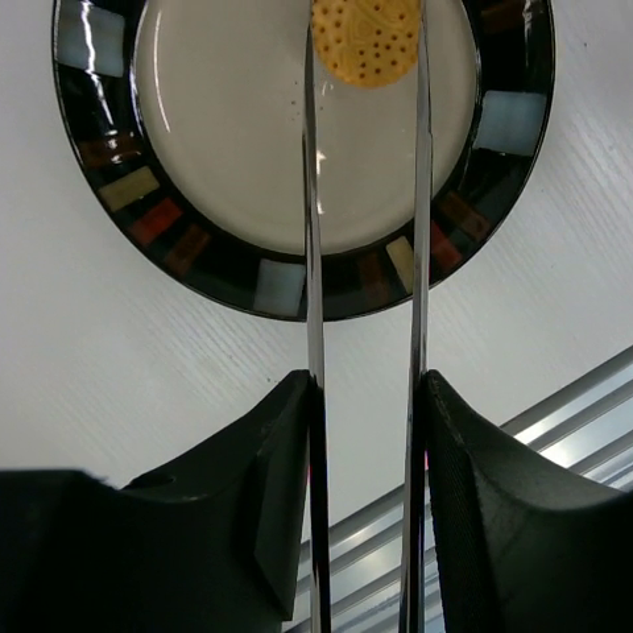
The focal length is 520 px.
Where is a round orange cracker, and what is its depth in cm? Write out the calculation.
Pixel: (364, 38)
Opposite edges: (314, 43), (417, 43)
Apparent size = 417 − 314 = 103 px
Real size ≈ 4.2 cm
Distance from the camera = focal length × real size / apparent size = 520 × 4.2 / 103 = 21.2 cm
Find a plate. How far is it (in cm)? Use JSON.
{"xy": [180, 92], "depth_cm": 24.5}
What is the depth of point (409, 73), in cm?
23.8
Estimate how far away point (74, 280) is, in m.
0.285
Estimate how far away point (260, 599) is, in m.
0.081
